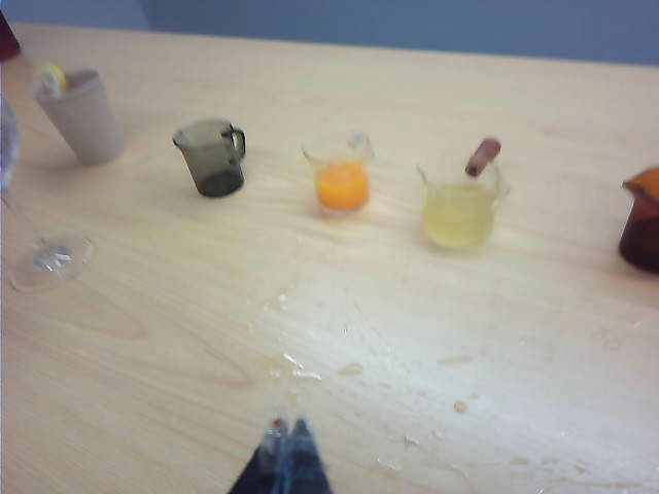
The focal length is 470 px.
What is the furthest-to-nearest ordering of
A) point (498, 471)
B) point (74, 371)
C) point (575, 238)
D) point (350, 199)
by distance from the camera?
point (350, 199) → point (575, 238) → point (74, 371) → point (498, 471)

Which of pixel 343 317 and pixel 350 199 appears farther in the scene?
pixel 350 199

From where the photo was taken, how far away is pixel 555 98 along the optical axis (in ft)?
1.812

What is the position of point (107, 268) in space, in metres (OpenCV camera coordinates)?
(-0.204, 0.020, 0.421)

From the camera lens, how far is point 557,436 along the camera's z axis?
26.6cm

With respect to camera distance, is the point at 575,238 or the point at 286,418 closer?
the point at 286,418

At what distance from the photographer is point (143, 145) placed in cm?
58.7

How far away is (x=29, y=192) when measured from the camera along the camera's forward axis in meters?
0.533

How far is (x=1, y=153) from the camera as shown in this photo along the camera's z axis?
33.4 cm

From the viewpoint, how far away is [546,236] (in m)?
0.386

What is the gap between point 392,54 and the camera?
0.712m

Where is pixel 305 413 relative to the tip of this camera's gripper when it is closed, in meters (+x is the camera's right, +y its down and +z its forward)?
(-0.010, 0.068, 0.199)

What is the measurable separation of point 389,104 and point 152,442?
0.462 meters

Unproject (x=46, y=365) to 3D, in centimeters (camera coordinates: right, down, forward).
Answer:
(-21.3, 8.9, 34.6)

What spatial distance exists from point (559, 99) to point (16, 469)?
0.612 metres

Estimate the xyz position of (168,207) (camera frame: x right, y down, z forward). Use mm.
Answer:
(-171, -39, 480)

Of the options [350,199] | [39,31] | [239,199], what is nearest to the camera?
[350,199]

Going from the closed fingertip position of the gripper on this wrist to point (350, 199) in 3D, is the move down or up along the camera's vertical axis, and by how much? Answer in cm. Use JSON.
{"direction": "up", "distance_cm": 7.9}

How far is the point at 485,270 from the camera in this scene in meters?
0.367

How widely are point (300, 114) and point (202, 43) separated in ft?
1.217

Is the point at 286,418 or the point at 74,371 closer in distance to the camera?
the point at 286,418

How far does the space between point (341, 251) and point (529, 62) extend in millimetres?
426

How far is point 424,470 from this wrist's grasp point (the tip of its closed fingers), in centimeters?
19.6

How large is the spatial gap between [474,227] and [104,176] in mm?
416

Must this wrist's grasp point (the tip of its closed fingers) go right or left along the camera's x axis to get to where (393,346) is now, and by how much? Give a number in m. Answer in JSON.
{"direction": "right", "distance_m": 0.049}

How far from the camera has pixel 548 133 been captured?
0.500 m

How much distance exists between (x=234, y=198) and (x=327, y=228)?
11.6 centimetres
